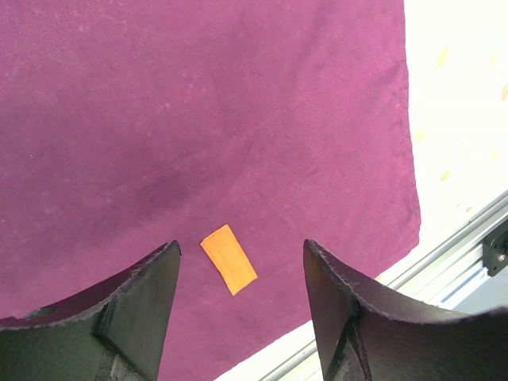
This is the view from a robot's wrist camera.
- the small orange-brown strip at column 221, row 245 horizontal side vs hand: Left
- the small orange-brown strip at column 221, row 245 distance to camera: 230 millimeters
